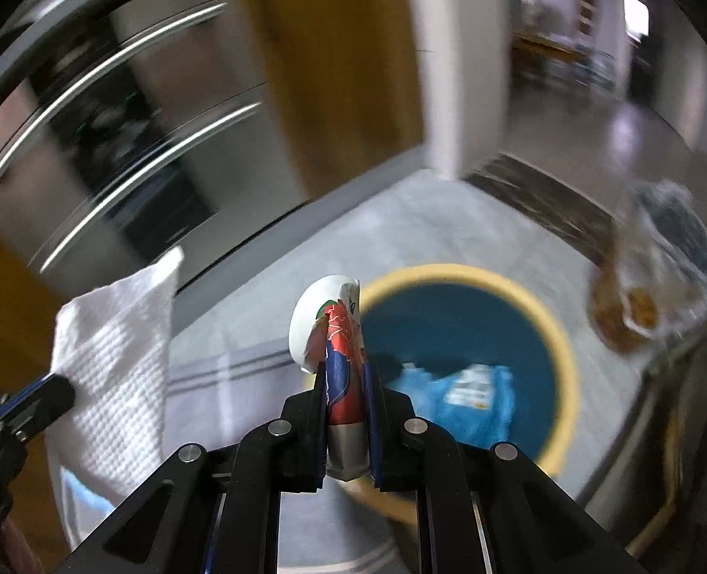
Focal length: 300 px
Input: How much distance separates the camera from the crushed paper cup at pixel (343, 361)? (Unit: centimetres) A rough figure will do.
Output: 9 centimetres
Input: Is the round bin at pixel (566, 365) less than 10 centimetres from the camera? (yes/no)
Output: No
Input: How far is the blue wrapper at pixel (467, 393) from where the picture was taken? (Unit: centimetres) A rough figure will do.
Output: 38 centimetres
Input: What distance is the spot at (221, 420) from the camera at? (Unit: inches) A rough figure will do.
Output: 11 inches
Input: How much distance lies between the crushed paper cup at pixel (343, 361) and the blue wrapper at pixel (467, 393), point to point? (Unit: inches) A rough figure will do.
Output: 14 inches
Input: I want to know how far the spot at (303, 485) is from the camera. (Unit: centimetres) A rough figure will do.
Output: 6 centimetres
